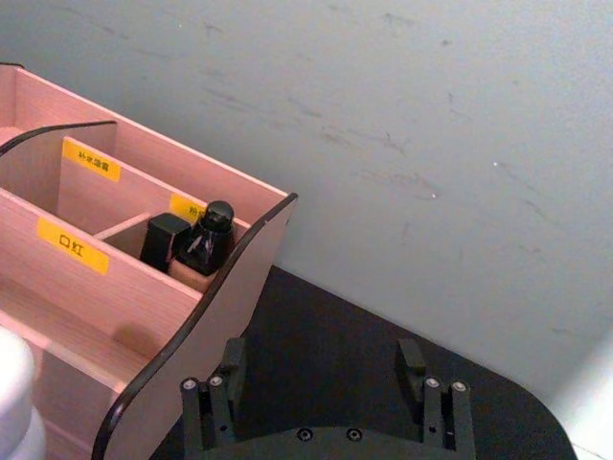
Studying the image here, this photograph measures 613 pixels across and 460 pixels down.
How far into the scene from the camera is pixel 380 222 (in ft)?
1.34

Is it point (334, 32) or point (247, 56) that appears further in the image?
point (247, 56)

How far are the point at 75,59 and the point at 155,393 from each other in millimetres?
437

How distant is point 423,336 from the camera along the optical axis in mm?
440

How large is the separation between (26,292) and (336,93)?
307 mm

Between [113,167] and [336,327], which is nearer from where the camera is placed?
[113,167]

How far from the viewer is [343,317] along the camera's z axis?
41.5cm

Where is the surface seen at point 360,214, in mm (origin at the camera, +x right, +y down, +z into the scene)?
(62, -18, 412)

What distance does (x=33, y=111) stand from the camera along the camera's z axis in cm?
33.5

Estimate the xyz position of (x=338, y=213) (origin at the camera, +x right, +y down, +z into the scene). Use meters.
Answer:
(0.038, -0.019, 0.418)

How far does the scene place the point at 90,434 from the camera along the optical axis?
0.569 feet

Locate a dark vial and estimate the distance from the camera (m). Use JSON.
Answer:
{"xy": [205, 240], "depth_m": 0.219}

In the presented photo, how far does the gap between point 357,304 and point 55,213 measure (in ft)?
1.05

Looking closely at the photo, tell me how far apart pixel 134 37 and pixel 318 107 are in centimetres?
22.3

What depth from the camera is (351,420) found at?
301 mm

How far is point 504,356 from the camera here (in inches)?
16.60

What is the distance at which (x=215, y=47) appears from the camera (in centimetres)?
39.4

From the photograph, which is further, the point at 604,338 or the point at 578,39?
the point at 604,338
